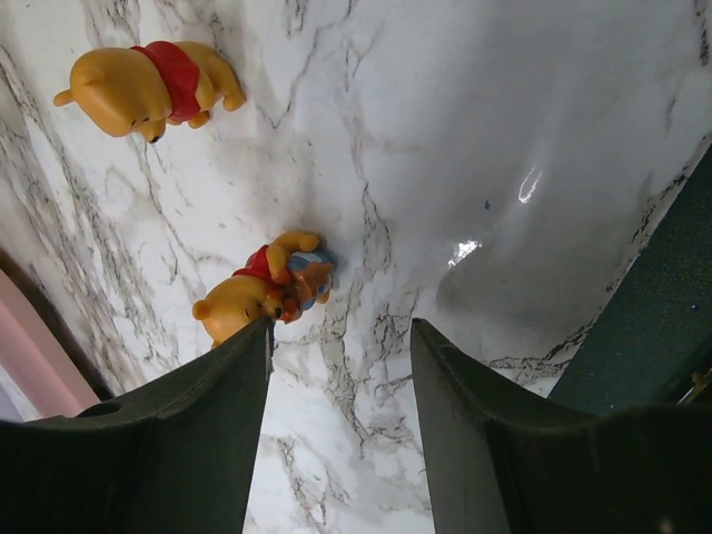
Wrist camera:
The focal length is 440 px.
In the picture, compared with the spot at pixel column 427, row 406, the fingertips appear higher.
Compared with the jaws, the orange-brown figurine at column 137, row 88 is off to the left.
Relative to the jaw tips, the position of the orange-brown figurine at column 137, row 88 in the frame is higher.
